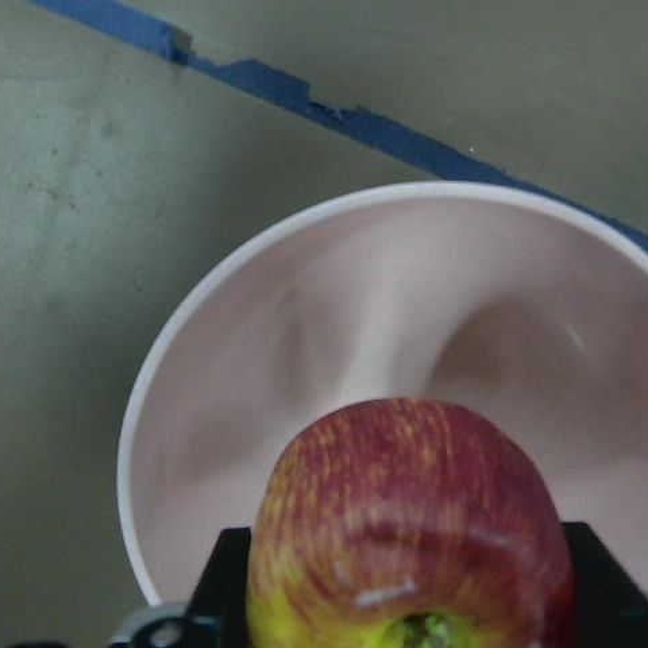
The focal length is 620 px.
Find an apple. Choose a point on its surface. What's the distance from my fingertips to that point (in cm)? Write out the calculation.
Where the fingertips would meet: at (401, 550), depth ≈ 16.0 cm
Apple: at (408, 529), depth ≈ 11.2 cm
Ahead = object depth - fingertip depth = 11.2 - 16.0 = -4.8 cm
Right of the fingertips ≈ -0.2 cm
Down from the fingertips ≈ -2.1 cm
Total distance = √(ahead² + right² + down²) = √((-4.8)² + (-0.2)² + (-2.1)²) = 5.2 cm
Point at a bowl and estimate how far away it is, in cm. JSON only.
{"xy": [486, 297], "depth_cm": 21.0}
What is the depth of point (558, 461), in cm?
22.4
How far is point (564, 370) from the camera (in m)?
0.217
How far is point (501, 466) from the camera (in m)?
0.125
